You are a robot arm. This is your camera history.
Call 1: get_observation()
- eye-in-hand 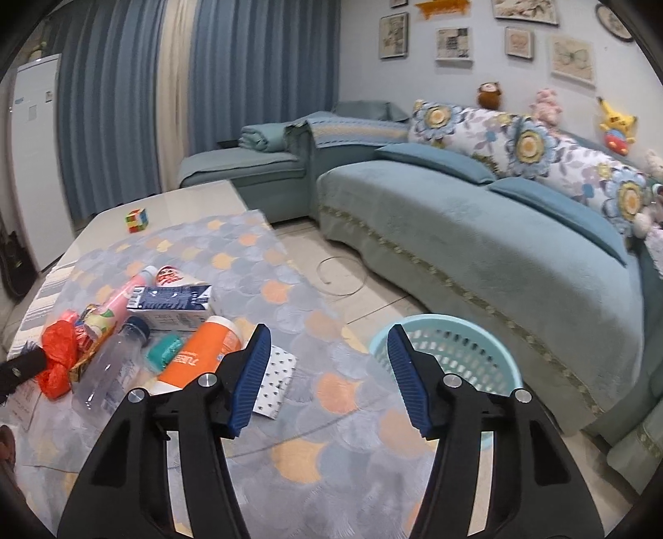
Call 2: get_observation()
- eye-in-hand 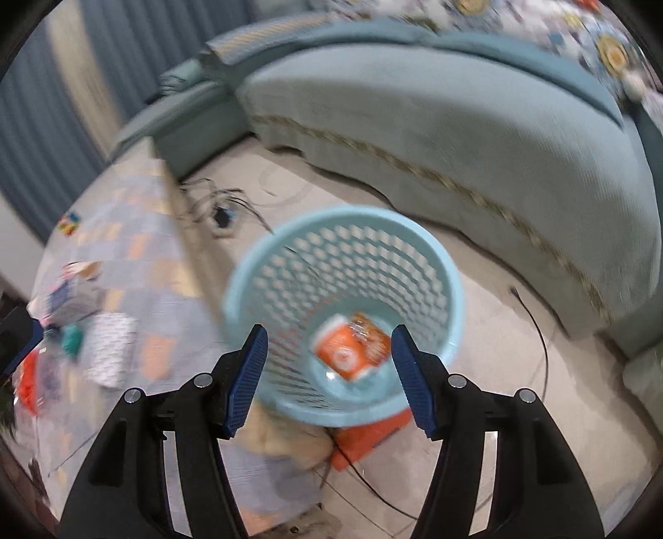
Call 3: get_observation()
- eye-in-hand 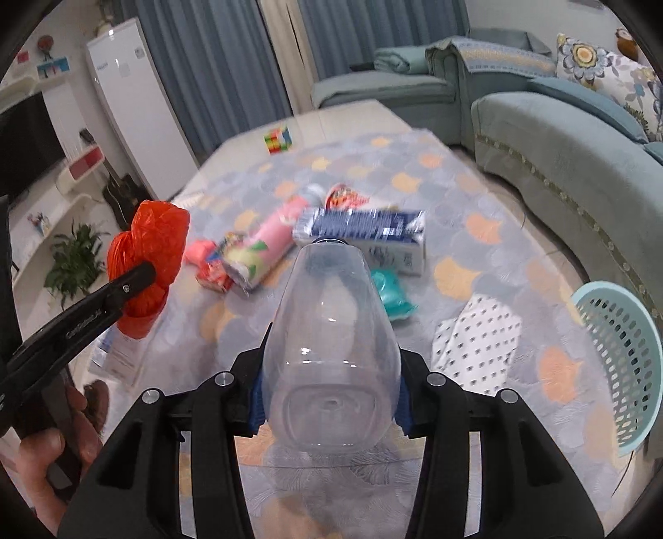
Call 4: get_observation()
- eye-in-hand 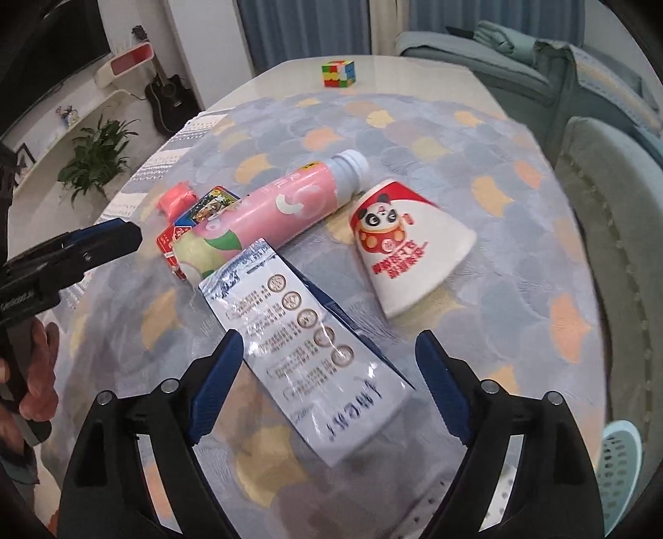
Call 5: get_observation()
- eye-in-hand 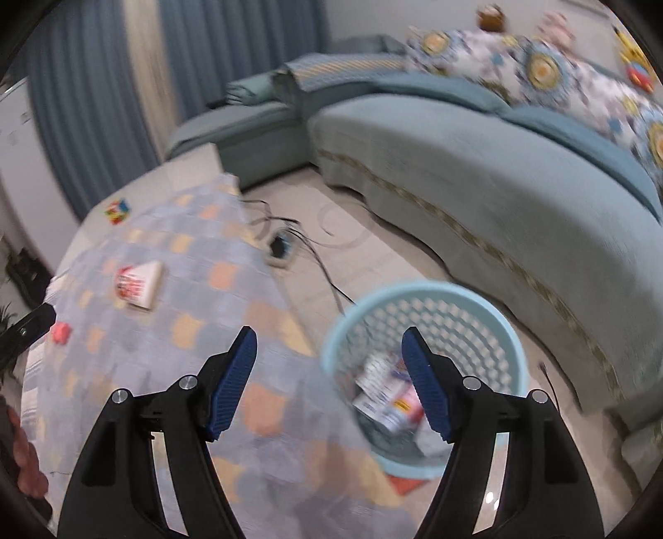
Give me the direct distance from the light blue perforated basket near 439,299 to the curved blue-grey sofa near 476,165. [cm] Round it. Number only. 36
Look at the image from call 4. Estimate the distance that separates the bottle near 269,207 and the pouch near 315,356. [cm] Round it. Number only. 10
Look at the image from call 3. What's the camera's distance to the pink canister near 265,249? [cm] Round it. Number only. 28
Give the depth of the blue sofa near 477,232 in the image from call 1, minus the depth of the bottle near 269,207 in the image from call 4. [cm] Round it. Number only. 47
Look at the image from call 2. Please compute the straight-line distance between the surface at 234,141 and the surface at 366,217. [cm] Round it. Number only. 132
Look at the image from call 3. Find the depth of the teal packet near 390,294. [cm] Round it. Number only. 21
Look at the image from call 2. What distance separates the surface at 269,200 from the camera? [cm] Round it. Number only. 92
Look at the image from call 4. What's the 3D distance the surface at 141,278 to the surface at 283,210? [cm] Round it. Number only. 17
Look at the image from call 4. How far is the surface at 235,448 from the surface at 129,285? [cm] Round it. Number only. 20
